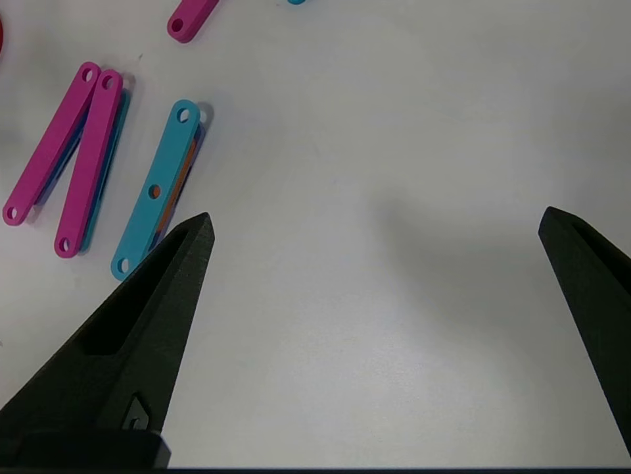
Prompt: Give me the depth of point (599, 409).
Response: 180 mm

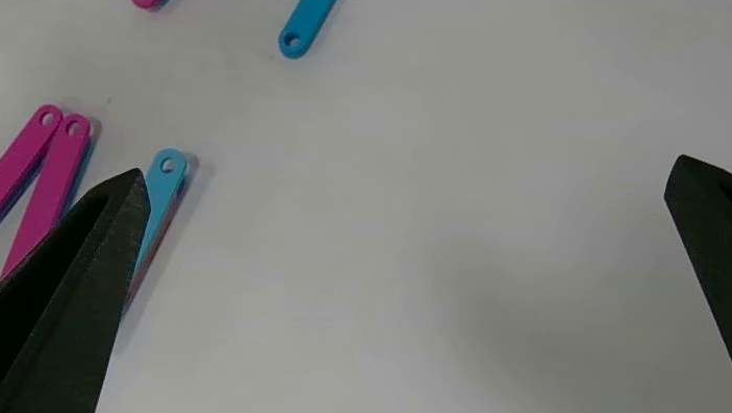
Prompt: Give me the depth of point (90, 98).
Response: 417 mm

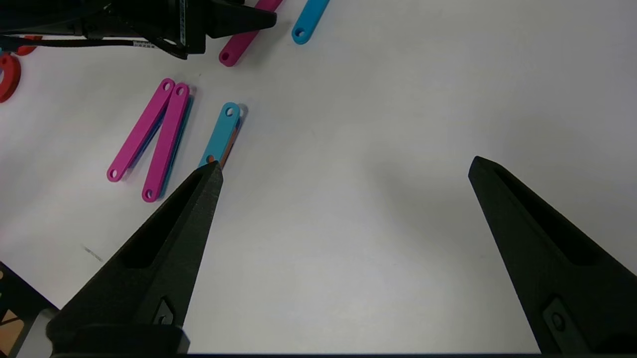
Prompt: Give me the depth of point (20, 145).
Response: 426 mm

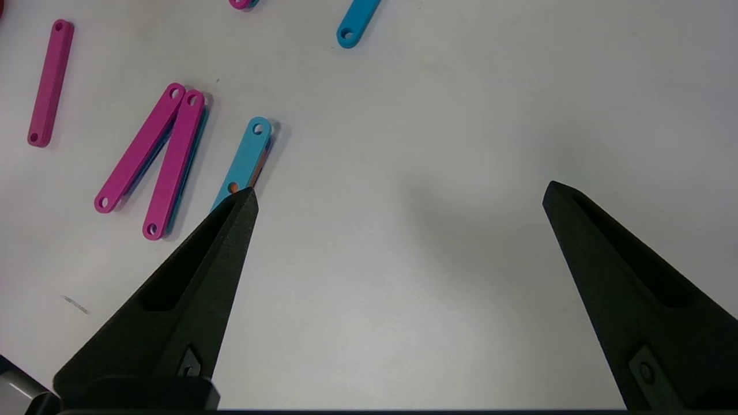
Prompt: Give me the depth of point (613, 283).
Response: 86 mm

